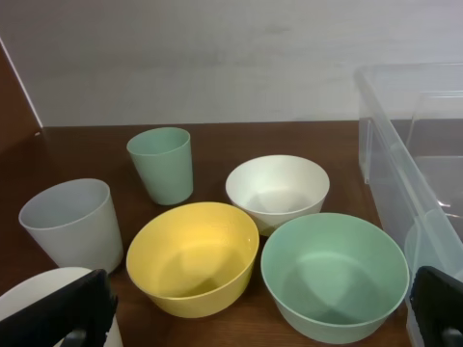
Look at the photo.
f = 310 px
Relative to my gripper, is the container at (335,271) on the left or the right?
Answer:
right
gripper has to go left to reach the yellow bowl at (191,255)?
Answer:
yes
Would a 30 centimeters advance of the TCP along its approach vector fall short of the yellow bowl?
Answer:
no
